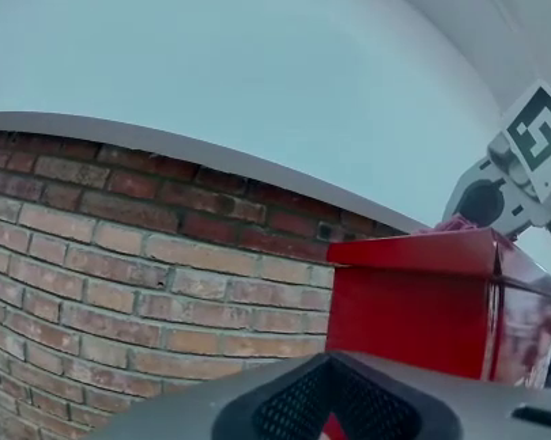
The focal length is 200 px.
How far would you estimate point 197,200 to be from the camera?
446 millimetres

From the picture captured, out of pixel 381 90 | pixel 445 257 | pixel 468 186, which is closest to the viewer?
pixel 445 257

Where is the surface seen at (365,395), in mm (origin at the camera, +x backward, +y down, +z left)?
(-61, 74, -34)

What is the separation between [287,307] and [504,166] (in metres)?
0.45

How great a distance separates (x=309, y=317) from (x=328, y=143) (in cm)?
38.7

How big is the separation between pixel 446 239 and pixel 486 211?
0.15 meters

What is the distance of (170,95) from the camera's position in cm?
31.9

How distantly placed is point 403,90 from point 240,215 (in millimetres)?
574

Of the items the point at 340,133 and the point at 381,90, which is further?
the point at 381,90

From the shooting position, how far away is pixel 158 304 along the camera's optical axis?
0.38 m

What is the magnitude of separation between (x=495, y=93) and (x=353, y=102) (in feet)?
5.79

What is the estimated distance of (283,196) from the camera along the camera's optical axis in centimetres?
49.6

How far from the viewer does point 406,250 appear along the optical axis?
0.12 metres

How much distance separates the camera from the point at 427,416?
1.26 inches

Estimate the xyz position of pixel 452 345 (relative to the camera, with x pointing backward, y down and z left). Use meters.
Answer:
(-0.085, 0.082, -0.112)

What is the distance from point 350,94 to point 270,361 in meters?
0.63

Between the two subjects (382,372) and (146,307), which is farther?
(146,307)

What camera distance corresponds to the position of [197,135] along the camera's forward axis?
325 millimetres

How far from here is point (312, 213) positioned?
50.5 centimetres

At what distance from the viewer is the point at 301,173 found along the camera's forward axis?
0.36m

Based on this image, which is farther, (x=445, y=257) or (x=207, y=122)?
(x=207, y=122)

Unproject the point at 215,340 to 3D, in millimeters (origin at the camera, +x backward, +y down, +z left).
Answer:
(-387, 242, 134)

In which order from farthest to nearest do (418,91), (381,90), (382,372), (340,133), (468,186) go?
(418,91) → (381,90) → (340,133) → (468,186) → (382,372)
